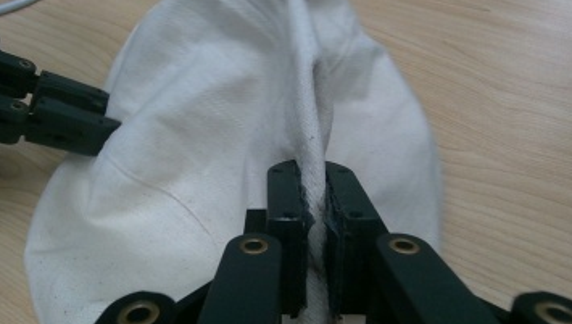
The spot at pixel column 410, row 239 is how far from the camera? 0.073 metres
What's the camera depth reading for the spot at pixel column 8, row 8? 0.268 metres
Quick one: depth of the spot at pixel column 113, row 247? 0.163 metres
